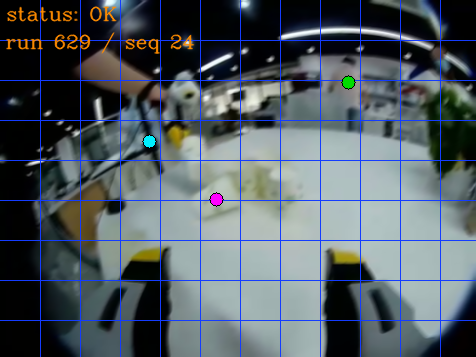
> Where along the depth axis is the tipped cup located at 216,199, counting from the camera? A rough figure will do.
About 30cm
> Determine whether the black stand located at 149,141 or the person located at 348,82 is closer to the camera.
The black stand
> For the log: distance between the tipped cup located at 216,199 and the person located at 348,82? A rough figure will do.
About 234cm
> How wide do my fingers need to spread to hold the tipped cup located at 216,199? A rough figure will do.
About 9cm
